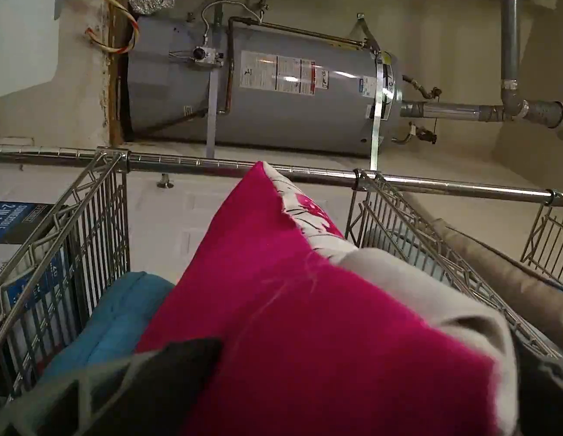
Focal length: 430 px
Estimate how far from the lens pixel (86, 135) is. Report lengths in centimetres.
Around 200.2 centimetres
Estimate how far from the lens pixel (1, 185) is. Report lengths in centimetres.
Around 167.9 centimetres
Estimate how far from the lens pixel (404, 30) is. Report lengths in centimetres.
Around 258.2 centimetres
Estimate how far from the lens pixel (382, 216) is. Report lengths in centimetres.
Around 59.4 centimetres
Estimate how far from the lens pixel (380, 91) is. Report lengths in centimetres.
Around 223.1 centimetres
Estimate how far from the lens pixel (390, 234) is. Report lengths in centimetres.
Around 56.0 centimetres
